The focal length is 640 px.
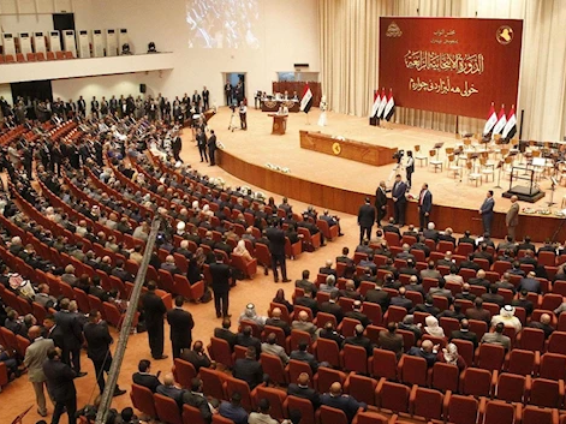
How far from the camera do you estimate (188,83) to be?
1276 inches

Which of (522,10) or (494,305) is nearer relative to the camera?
(494,305)

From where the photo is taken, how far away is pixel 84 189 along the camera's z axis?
1695 centimetres

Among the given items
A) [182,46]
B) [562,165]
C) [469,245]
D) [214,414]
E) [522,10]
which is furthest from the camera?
[182,46]

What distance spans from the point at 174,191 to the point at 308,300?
7.79 metres

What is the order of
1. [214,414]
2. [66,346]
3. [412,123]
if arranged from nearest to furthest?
[214,414] → [66,346] → [412,123]

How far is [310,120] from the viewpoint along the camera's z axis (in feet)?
91.3

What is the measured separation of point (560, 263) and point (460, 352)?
4301 mm

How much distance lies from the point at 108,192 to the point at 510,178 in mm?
10854

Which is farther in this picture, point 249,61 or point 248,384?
point 249,61

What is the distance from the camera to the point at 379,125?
1028 inches

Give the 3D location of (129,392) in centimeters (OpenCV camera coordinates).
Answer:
(-210, 247, 894)

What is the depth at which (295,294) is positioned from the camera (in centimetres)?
1024

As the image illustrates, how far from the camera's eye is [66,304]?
895 cm

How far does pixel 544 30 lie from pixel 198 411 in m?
18.2

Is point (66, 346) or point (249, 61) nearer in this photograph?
point (66, 346)

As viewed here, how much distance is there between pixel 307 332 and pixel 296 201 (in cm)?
945

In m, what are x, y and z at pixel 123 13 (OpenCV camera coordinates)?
(-7.59, -9.43, 31.05)

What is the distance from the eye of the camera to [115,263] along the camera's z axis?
11869mm

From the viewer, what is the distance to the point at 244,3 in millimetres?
31343

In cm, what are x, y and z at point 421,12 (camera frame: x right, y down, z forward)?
(536, -774, 2477)

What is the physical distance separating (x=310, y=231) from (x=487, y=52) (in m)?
11.7

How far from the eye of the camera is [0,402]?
8887mm
